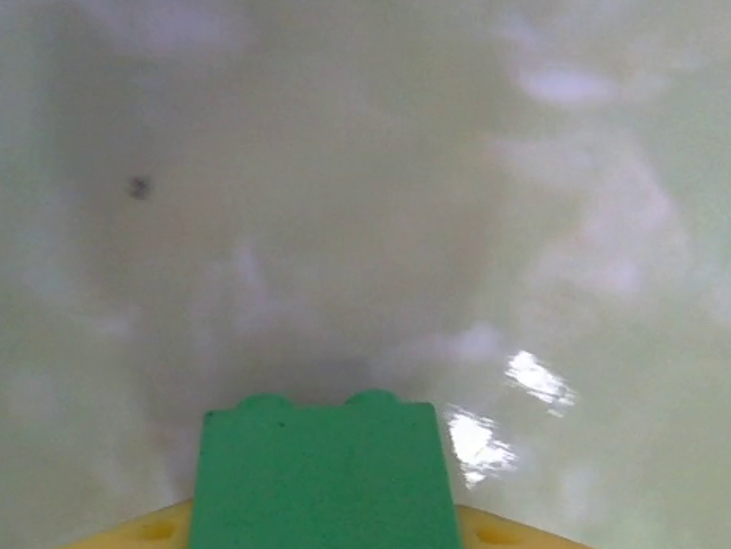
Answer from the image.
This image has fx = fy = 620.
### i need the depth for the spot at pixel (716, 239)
4.3in

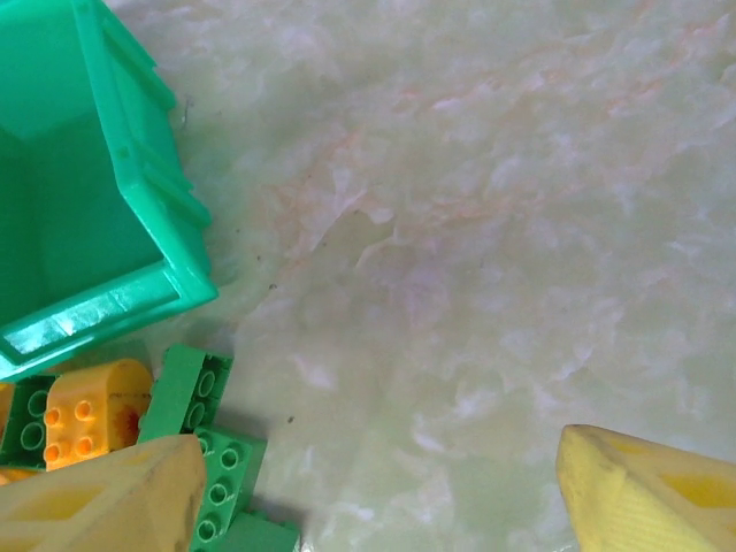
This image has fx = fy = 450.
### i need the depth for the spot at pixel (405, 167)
10.0in

